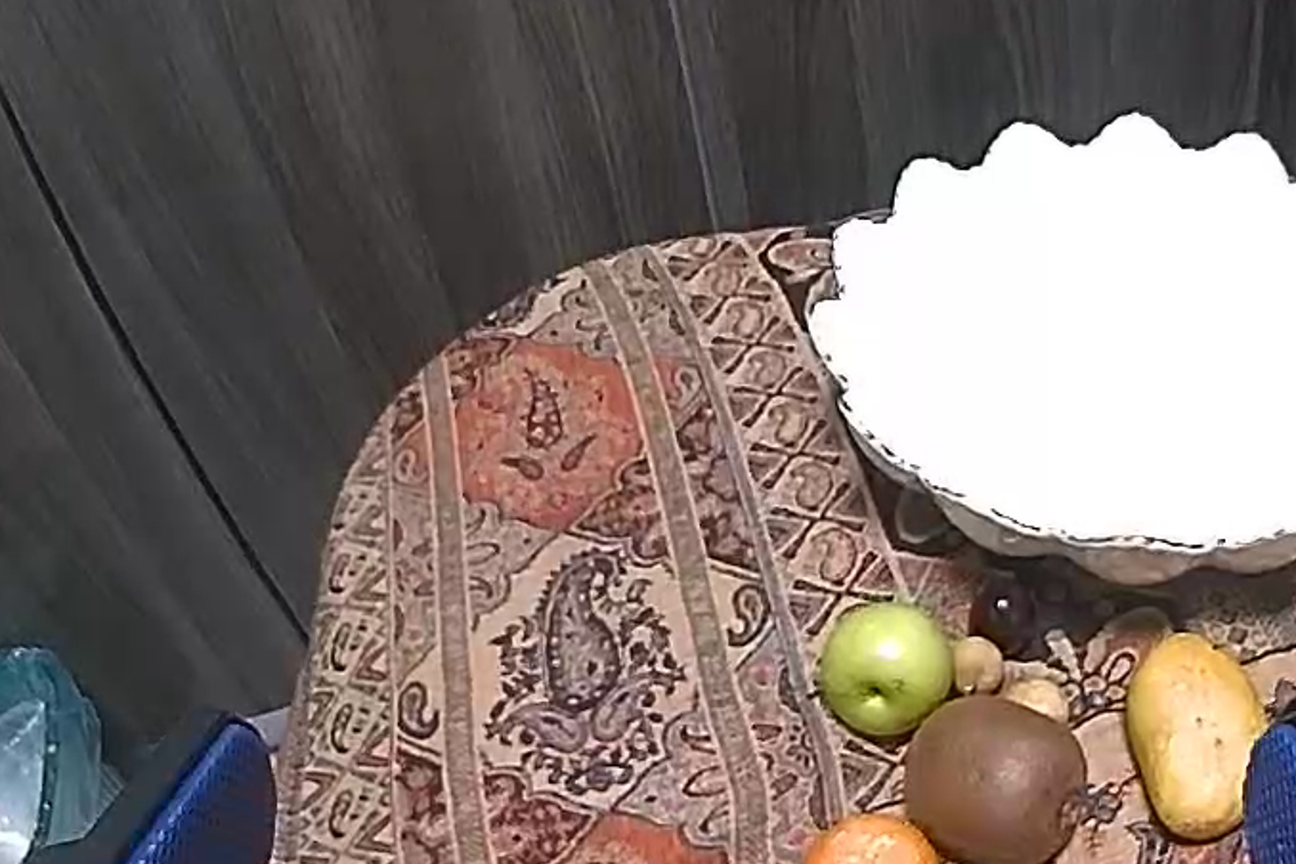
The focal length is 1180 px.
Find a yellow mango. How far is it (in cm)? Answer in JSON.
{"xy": [1191, 734], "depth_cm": 36.9}
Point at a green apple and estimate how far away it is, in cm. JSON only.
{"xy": [885, 668], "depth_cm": 40.2}
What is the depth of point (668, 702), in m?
0.44
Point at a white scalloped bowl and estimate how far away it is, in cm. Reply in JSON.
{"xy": [1128, 356], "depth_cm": 54.7}
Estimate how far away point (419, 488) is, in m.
0.55
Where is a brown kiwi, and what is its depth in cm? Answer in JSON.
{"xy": [994, 780], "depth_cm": 35.7}
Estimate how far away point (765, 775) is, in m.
0.41
